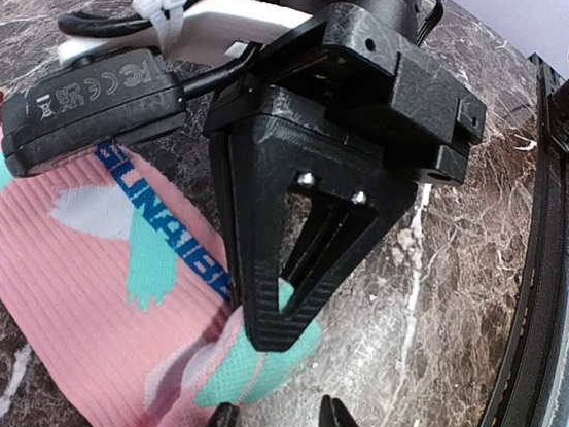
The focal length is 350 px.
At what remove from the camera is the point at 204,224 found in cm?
15.5

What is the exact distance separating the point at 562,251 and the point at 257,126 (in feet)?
0.98

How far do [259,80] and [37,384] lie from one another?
152 millimetres

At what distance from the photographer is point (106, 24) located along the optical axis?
73 mm

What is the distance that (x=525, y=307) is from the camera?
20.3 centimetres

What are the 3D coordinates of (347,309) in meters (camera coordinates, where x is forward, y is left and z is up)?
(0.169, -0.031, -0.047)

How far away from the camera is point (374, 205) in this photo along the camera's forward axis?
0.12 meters

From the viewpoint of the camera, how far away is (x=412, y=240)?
20.1 cm

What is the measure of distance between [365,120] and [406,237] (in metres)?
0.12

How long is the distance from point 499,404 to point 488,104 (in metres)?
0.28

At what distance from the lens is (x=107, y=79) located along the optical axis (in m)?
0.08

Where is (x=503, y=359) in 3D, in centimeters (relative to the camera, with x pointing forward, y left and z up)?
(17.9, -13.8, -8.9)

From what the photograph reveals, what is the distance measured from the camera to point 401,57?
0.08 meters

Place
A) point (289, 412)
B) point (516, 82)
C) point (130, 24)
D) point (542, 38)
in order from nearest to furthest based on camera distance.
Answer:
point (130, 24)
point (289, 412)
point (516, 82)
point (542, 38)

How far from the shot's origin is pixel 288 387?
14.4cm

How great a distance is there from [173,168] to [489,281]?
20.7 cm

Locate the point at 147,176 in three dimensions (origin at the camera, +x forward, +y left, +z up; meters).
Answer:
(0.151, 0.062, 0.017)

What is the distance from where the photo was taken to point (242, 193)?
0.340 ft

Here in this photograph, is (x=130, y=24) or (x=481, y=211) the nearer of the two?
(x=130, y=24)

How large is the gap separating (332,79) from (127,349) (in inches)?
4.54

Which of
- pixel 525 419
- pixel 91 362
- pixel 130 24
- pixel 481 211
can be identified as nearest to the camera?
pixel 130 24

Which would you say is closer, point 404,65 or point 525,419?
point 404,65

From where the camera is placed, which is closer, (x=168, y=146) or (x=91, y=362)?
(x=91, y=362)
